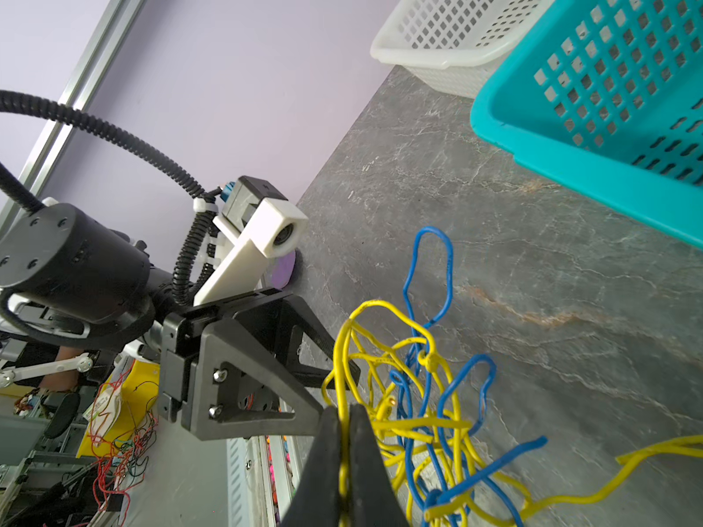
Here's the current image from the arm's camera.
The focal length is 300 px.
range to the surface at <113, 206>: 0.56 metres
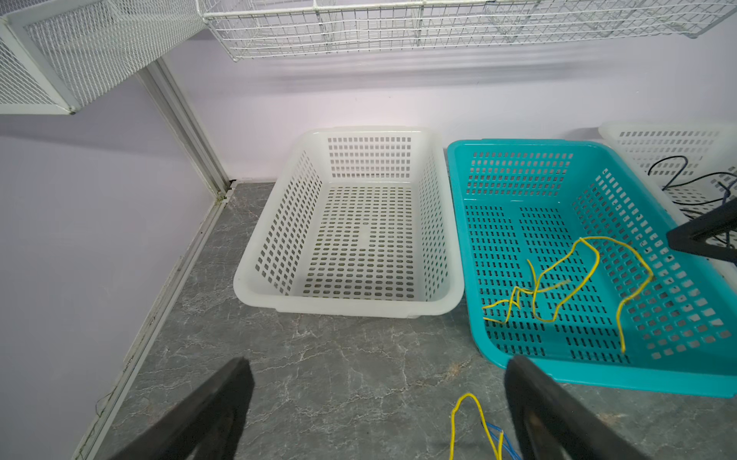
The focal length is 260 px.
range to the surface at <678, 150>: 0.48 metres
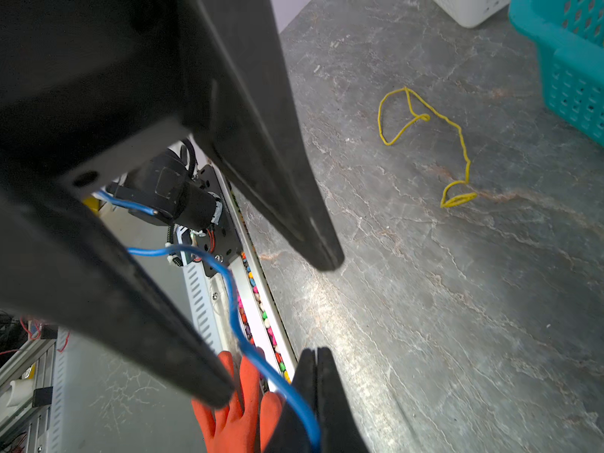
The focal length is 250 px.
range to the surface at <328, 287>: 0.30 metres
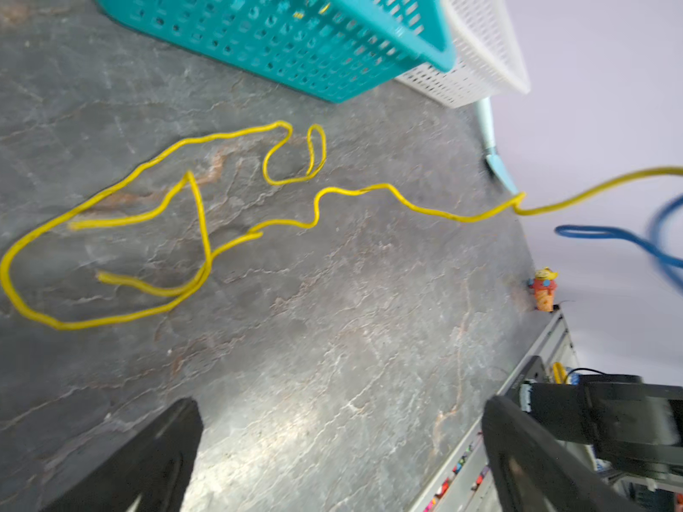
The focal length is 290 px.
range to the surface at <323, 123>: 0.27 metres
